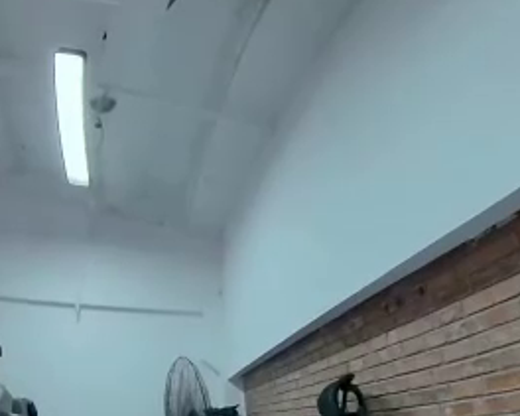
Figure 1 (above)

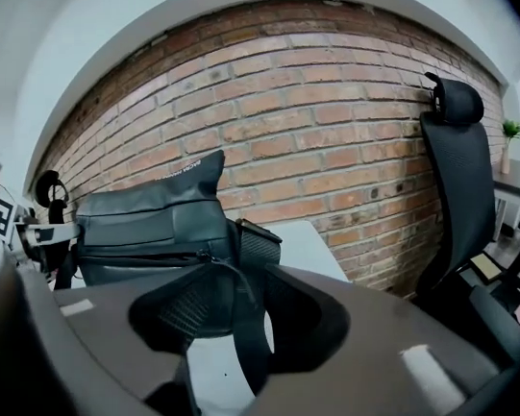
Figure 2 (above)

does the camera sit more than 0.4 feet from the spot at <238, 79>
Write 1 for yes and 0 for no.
1
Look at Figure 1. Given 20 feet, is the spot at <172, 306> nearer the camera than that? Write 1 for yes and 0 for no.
1
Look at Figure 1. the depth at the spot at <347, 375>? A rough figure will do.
3 feet.
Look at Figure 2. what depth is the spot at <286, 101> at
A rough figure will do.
1 foot.
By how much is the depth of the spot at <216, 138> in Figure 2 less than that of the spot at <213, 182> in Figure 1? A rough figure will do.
9 feet.
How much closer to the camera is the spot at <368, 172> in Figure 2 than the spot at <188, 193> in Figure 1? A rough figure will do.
9 feet.
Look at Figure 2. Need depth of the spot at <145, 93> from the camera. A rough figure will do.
1 foot.
